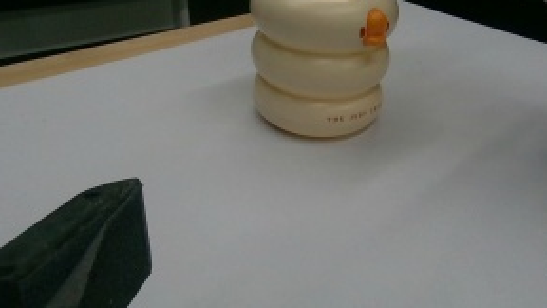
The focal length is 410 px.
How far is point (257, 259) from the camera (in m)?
0.216
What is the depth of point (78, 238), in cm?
6.5
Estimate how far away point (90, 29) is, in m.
1.548
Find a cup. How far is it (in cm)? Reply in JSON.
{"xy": [320, 46], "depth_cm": 26.2}
